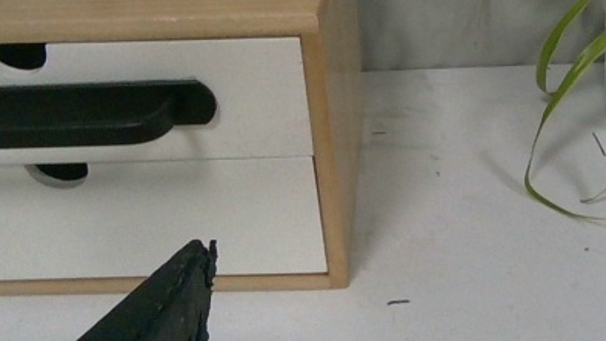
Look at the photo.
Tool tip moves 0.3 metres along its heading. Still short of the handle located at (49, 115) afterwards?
no

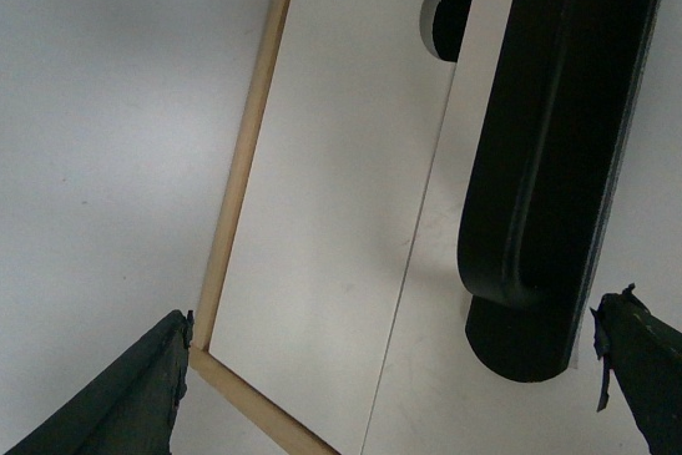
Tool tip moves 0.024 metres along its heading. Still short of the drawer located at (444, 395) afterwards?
no

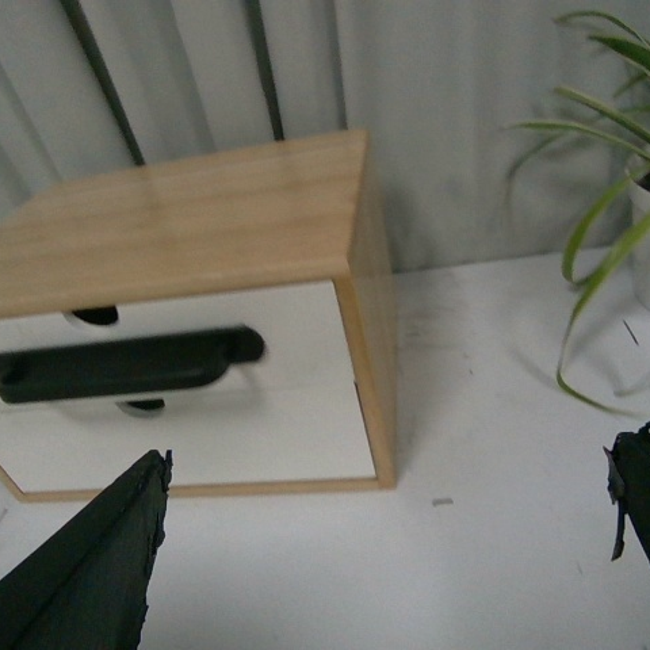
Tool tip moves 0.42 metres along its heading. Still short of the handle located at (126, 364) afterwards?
no

